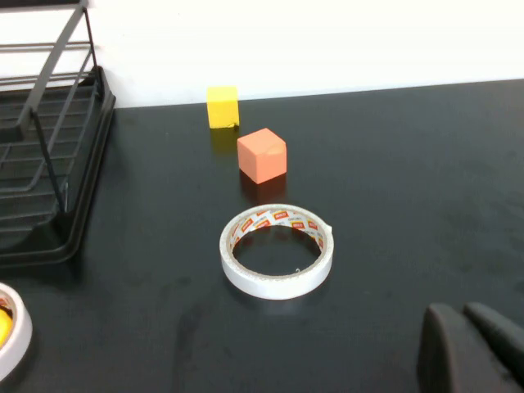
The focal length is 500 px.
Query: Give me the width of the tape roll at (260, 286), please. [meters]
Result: 0.088 m
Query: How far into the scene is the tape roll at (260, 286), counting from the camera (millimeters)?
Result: 372 mm
